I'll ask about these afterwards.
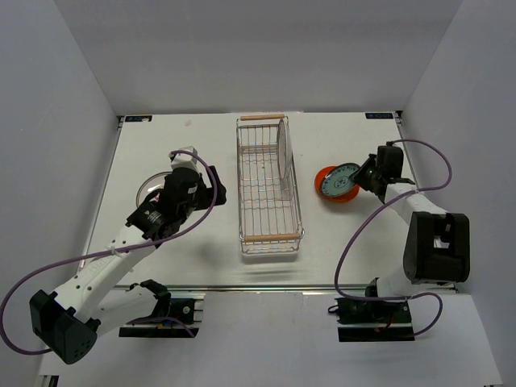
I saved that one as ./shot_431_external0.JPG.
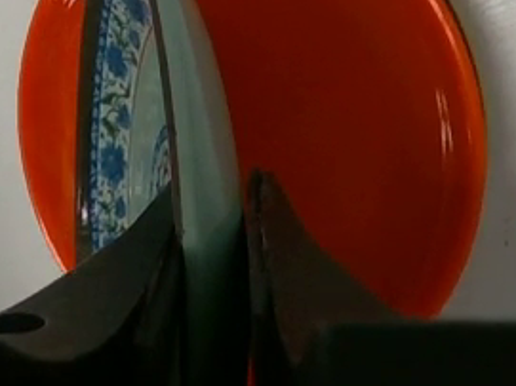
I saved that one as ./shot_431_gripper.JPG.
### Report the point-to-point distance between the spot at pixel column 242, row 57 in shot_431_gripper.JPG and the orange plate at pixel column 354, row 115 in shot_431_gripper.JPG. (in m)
0.037

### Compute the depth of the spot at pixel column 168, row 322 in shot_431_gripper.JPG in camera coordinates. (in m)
0.093

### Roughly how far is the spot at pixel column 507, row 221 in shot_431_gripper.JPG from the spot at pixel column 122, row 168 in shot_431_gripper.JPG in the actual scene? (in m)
0.110

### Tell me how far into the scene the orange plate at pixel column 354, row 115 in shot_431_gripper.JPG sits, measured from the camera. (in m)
0.198

